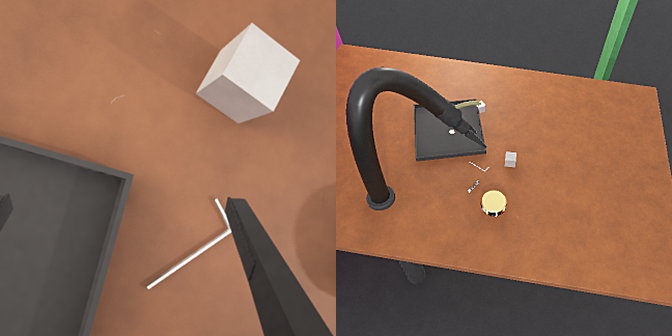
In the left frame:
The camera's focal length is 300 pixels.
(1) How far is the point at (189, 172) from the cube at (248, 75)? Roughly is fine.
Solution: About 3 inches.
(2) Can you tell if the hex key at (197, 252) is more than 5.6 inches away from the camera? Yes or no?
Solution: Yes.
(3) Compute the depth of the cube at (248, 75) in camera coordinates. Roughly is fine.
Solution: About 7 inches.
(4) If I'm looking through this camera, how far away is the point at (90, 199)? Roughly is fine.
Solution: About 7 inches.
(5) How far is the point at (328, 205) from me, looking through this camera? Roughly is fine.
Solution: About 10 inches.
(6) 4 inches: is the point at (211, 215) farther than that from the camera? Yes or no?
Solution: Yes.
